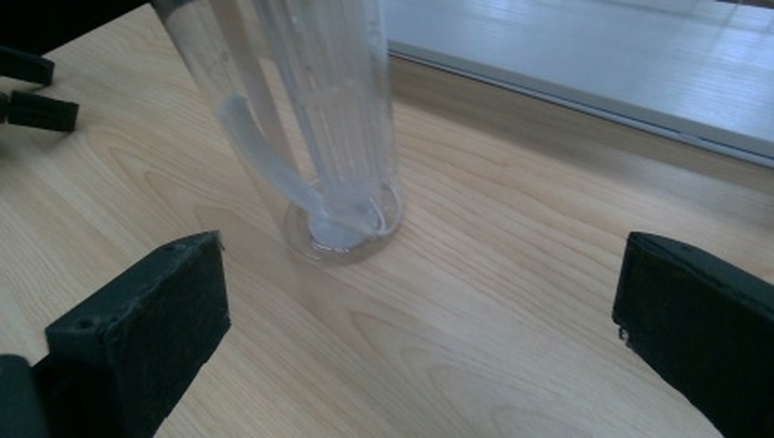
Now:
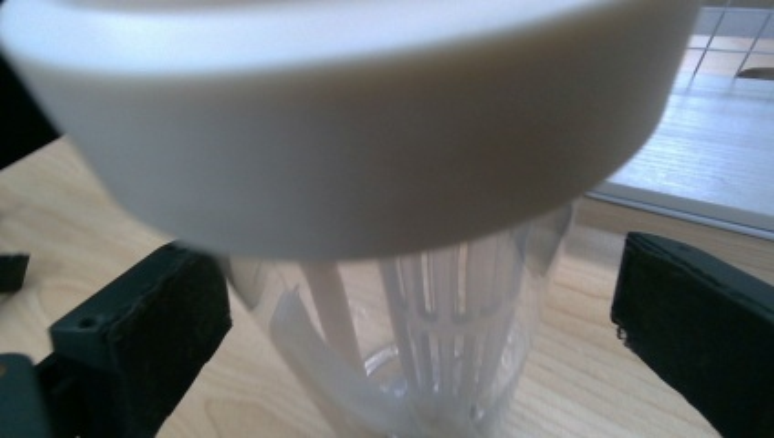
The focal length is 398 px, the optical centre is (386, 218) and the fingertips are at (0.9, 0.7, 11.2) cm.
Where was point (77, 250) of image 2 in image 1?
[114, 108]
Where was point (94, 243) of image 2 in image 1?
[127, 104]
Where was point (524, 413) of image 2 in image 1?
[412, 228]
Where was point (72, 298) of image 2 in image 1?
[110, 141]
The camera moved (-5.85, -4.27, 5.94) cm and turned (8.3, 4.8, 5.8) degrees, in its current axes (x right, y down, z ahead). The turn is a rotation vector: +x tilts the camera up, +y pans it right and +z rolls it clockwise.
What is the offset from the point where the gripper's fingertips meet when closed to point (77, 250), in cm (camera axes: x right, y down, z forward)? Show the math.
Match in image 1: (114, 108)
Lens distortion: small
Corrected for the turn = (114, 108) rotated by (-8.3, -4.8, -5.8) degrees = (62, 193)
Parallax in y = 193 − 250 = -57 px
Pixels from centre = 193 − 218 = -25 px
Depth = (focal length × move down − pixels from centre × move ahead) ÷ parallax = (398 × (-4.27) − (-25) × 5.94) ÷ (-57) = (-1699.46 − (-148.5)) ÷ (-57) = -1550.96 ÷ (-57) = 27.2 cm
Right of the camera ≈ -21.3 cm
Down from the camera ≈ 2.2 cm
From the fingertips = (right, down, depth) − fingertips = (-21.3, 2.2, 27.2) − (0.9, 0.7, 11.2) = (-22.2, 1.5, 16.0) cm
Would the fingertips close on that exact spot? no
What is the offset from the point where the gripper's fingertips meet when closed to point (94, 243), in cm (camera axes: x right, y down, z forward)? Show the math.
Match in image 1: (127, 104)
Lens distortion: small
Corrected for the turn = (127, 104) rotated by (-8.3, -4.8, -5.8) degrees = (77, 188)
Parallax in y = 188 − 243 = -55 px
Pixels from centre = 188 − 218 = -30 px
Depth = (focal length × move down − pixels from centre × move ahead) ÷ parallax = (398 × (-4.27) − (-30) × 5.94) ÷ (-55) = (-1699.46 − (-178.2)) ÷ (-55) = -1521.26 ÷ (-55) = 27.7 cm
Right of the camera ≈ -20.6 cm
Down from the camera ≈ 1.8 cm
From the fingertips = (right, down, depth) − fingertips = (-20.6, 1.8, 27.7) − (0.9, 0.7, 11.2) = (-21.5, 1.1, 16.5) cm
Would the fingertips close on that exact spot? no
